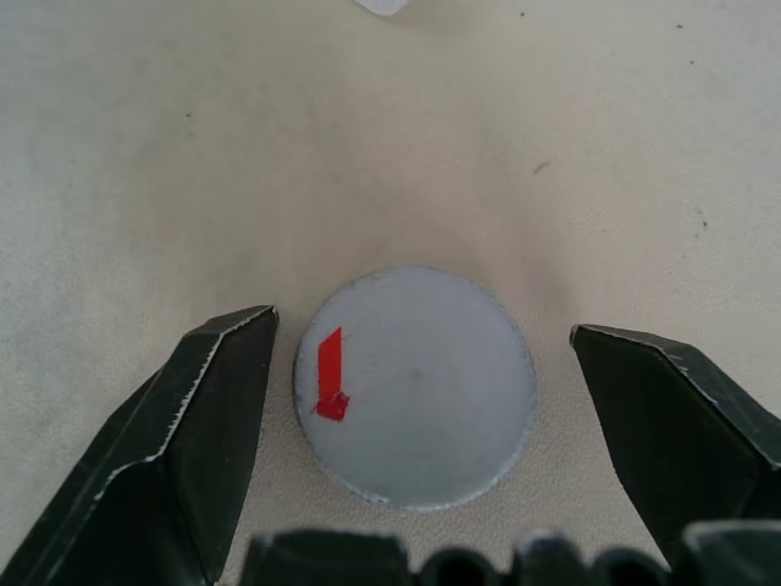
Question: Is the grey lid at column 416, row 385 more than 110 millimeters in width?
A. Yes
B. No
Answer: B

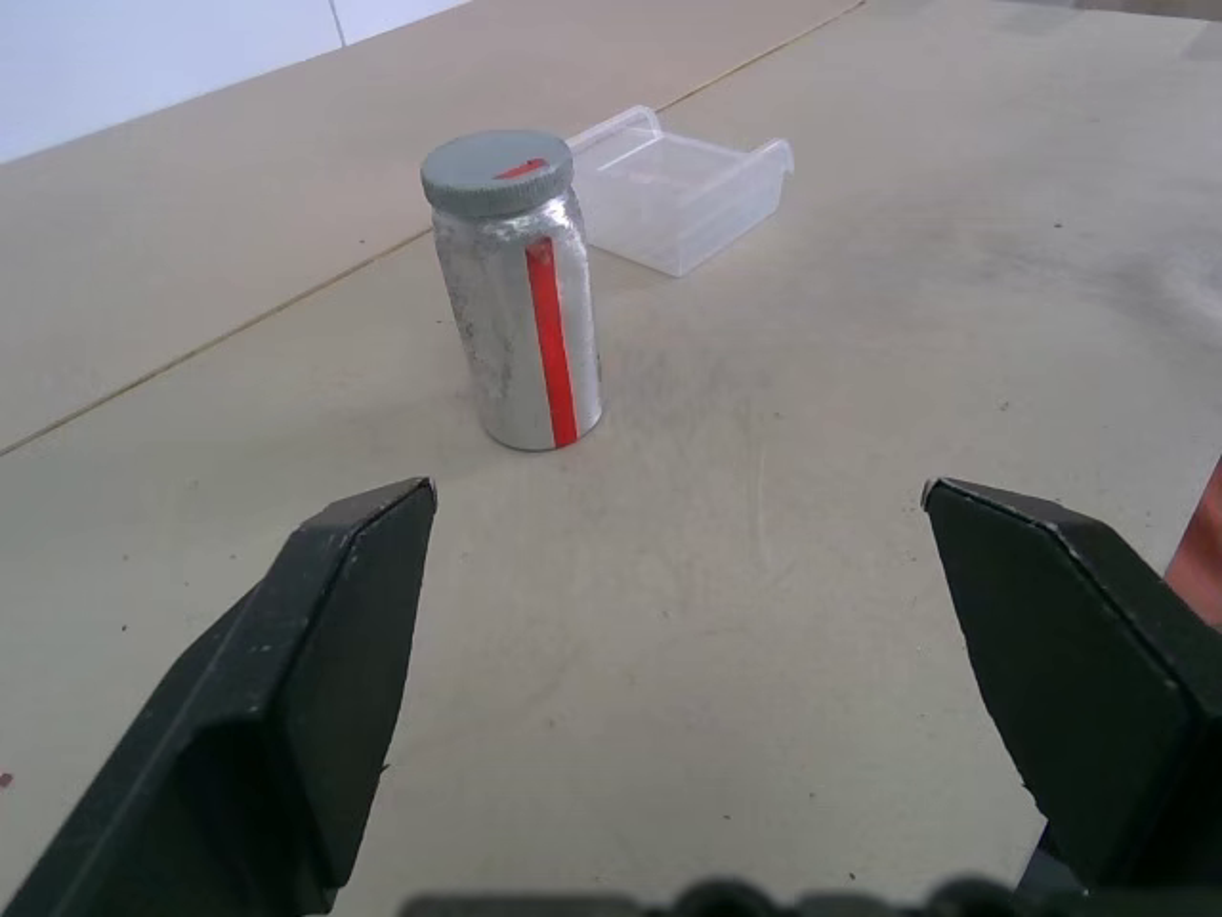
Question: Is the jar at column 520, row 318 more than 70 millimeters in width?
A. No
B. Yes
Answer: A

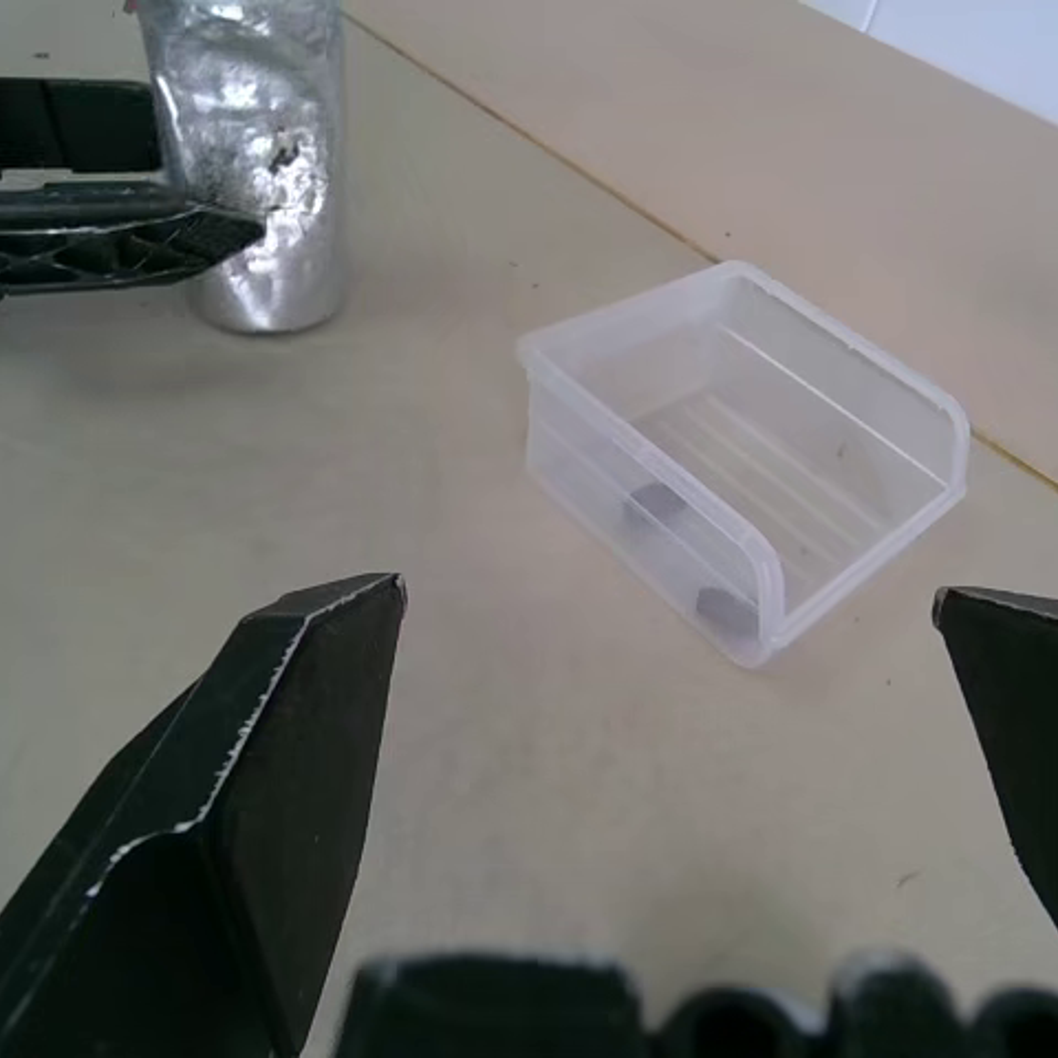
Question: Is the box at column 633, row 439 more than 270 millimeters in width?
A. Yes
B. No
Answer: B

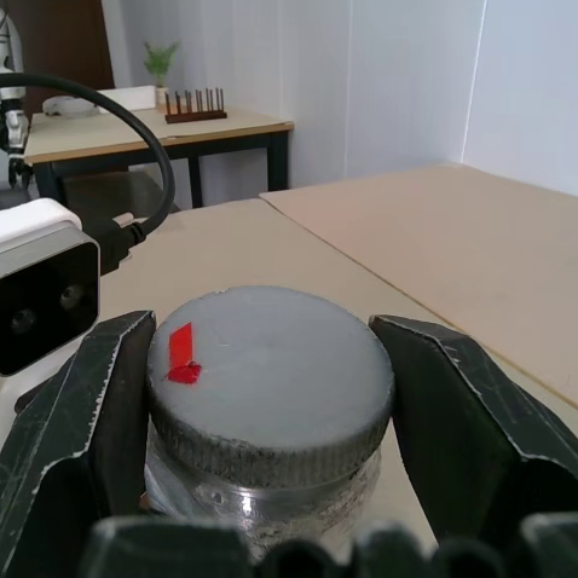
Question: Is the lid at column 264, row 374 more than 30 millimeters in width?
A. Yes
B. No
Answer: A

